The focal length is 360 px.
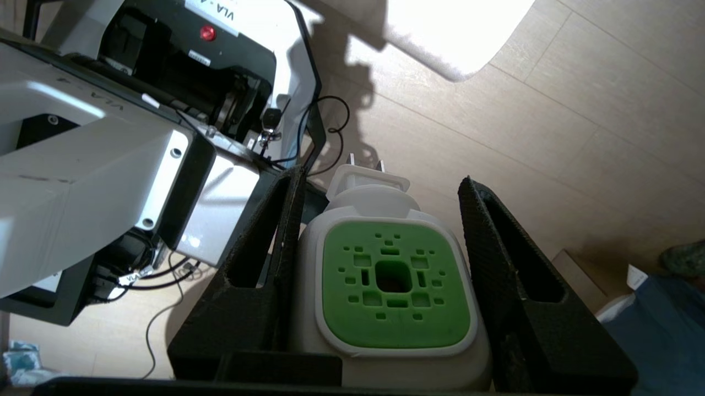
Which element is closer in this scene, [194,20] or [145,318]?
[194,20]

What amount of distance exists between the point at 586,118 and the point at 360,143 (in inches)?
26.22

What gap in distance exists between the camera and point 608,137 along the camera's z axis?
1.061m

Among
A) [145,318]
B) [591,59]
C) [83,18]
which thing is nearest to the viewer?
[83,18]

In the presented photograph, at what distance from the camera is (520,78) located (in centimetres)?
97.4

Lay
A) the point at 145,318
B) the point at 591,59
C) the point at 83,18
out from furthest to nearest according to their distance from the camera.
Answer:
the point at 145,318 > the point at 591,59 > the point at 83,18

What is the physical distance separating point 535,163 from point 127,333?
65.75 inches

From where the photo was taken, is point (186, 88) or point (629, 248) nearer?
point (186, 88)

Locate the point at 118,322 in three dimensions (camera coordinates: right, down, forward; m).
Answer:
(-0.958, 0.508, 1.414)

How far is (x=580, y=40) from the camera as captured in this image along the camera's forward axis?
93.5 centimetres

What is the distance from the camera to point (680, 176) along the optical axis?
1126 mm

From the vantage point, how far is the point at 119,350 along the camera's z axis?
1.470 metres

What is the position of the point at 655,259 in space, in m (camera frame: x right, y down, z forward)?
(1.090, 0.229, 1.272)

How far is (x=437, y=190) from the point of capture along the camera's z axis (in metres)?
1.131

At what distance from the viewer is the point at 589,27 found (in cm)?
92.2

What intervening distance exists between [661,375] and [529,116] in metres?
0.731

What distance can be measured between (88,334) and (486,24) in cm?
182.1

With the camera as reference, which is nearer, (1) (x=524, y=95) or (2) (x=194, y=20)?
(2) (x=194, y=20)

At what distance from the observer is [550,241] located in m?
1.222

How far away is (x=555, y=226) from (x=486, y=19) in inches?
46.05

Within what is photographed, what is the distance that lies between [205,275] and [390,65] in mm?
1008

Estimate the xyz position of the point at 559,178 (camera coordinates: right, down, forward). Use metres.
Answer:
(0.651, -0.059, 1.118)

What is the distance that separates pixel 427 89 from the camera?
38.84 inches
